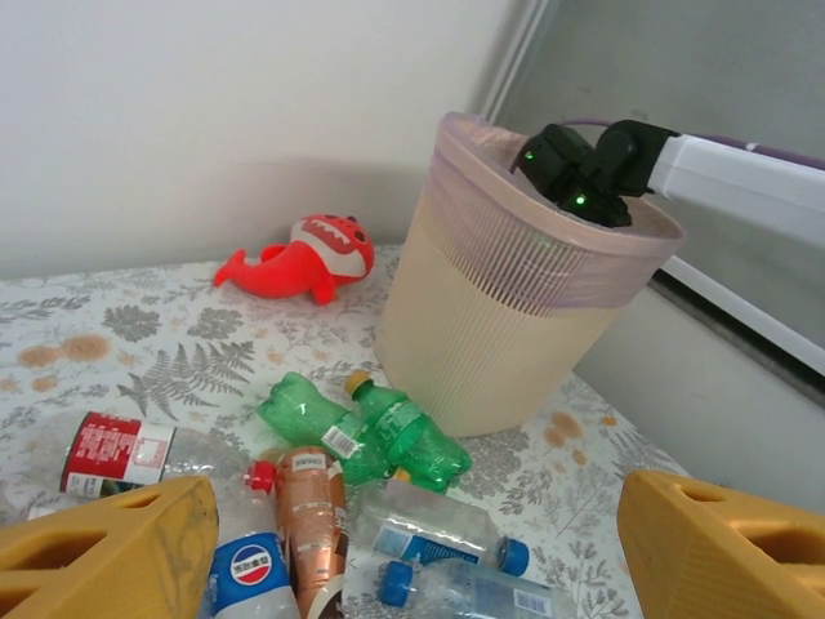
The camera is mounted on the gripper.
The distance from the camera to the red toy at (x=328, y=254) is 69.5 centimetres.
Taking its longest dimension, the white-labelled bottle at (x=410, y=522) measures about 16.4 centimetres.
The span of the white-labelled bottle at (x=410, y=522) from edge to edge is 5.7 centimetres.
